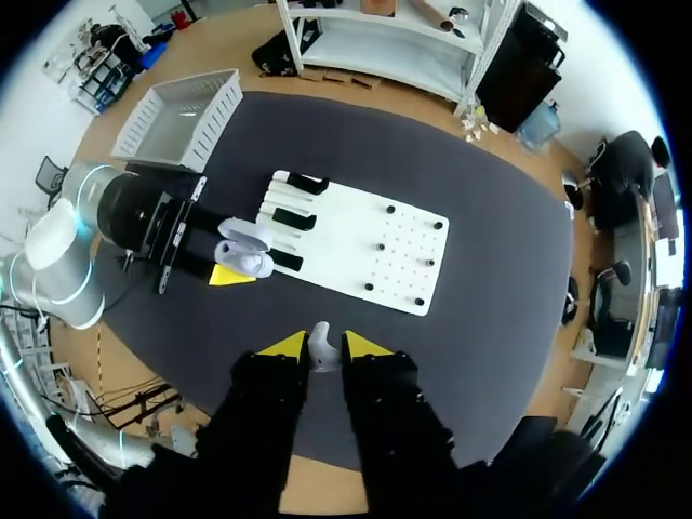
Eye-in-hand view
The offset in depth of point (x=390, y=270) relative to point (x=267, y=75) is -95.2 cm.
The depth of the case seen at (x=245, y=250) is 18.0 cm.
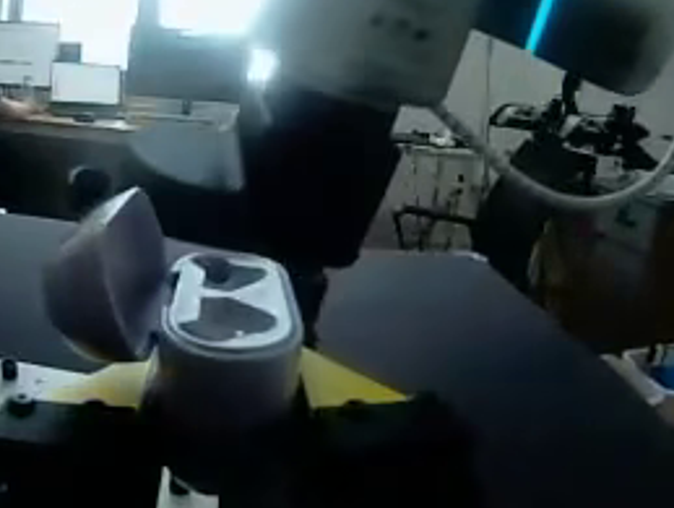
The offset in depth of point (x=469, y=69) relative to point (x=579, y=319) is 85.1 cm.
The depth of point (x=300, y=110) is 21.3 cm.
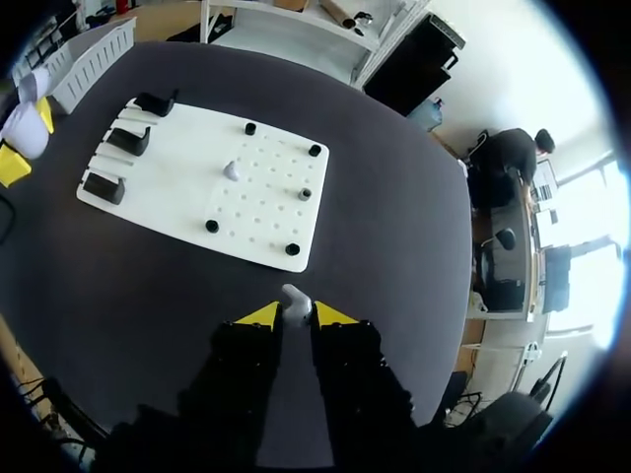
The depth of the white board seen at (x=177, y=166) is 18.6 cm.
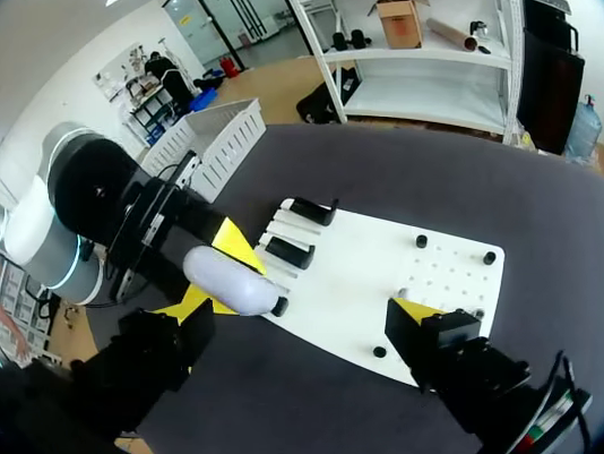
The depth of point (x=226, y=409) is 21.3 cm.
